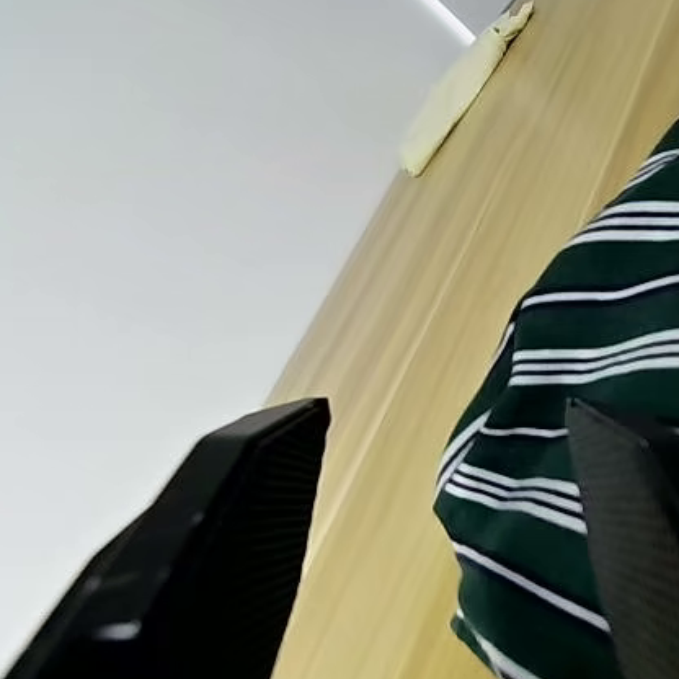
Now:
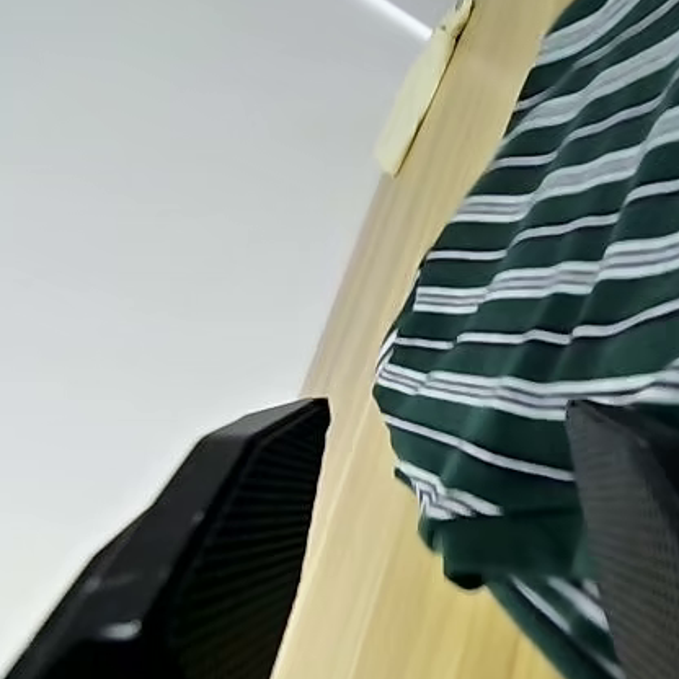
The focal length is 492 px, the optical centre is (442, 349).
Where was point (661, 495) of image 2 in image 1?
on the gripper
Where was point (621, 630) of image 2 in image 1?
on the gripper
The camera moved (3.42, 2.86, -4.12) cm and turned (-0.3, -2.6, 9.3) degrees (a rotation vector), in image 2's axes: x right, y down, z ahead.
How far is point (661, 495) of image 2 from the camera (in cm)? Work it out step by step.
Match in image 1: it moves with the camera, so can't triangulate
Estimated depth ≈ 6.4 cm
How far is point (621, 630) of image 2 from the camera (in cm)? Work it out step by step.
Match in image 1: it moves with the camera, so can't triangulate
Estimated depth ≈ 7.9 cm
